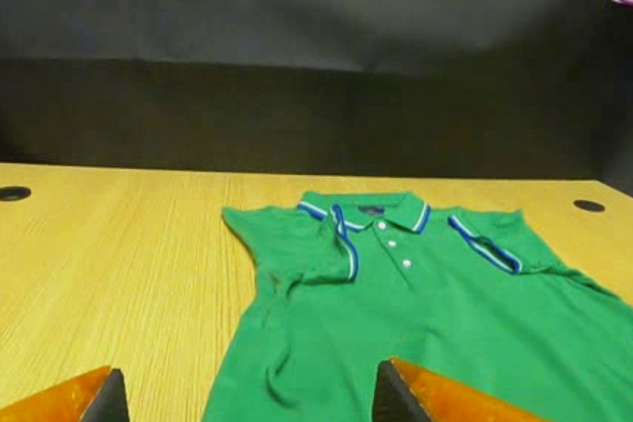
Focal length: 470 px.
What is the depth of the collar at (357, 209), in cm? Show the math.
Physical size ≈ 16.1 cm
Edges: (298, 207), (430, 213)
Size in the image = sqrt((430 - 298)^2 + (213 - 207)^2) = 132 px
Distance = focal length * physical size / size in the image = 470 * 16.1 / 132 = 57.3 cm
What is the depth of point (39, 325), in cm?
30.8
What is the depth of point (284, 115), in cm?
68.7
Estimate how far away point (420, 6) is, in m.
0.632
